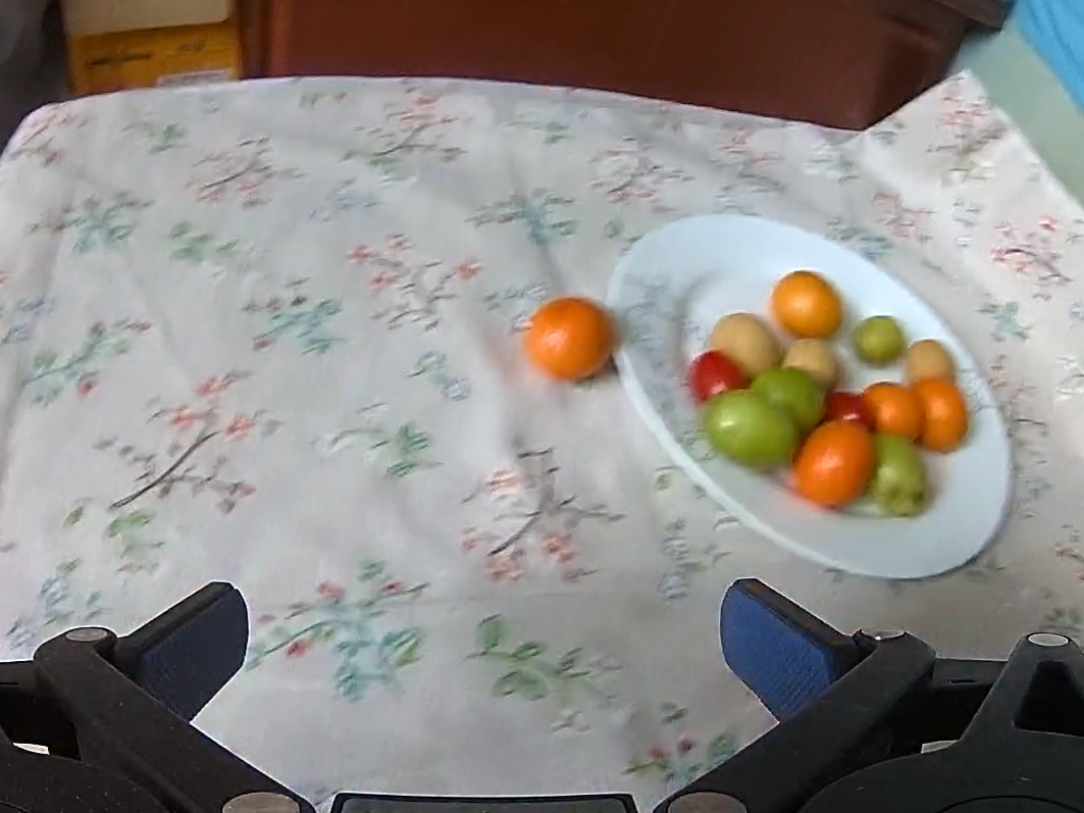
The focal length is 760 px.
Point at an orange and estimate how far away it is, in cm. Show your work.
Pixel: (566, 339)
Opposite edges: (523, 339), (613, 339)
Size in pixels = 613 - 523 = 90 px
Actual size ~ 3.4 cm
Distance = focal length * actual size / size in pixels = 760 * 3.4 / 90 = 28.7 cm
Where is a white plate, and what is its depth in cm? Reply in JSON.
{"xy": [702, 269], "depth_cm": 34.3}
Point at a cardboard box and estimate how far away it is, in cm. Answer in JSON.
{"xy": [147, 2], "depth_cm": 42.4}
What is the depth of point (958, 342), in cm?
37.1
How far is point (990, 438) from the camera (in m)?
0.305
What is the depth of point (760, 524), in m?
0.249
